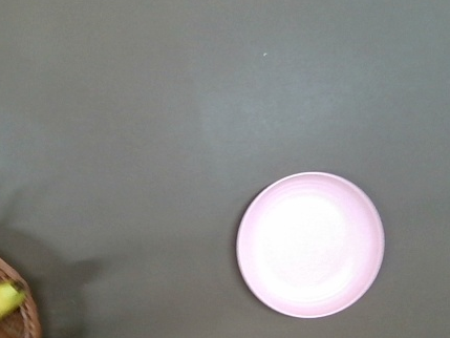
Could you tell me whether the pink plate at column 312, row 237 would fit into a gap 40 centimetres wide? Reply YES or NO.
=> YES.
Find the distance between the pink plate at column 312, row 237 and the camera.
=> 55.7 centimetres.
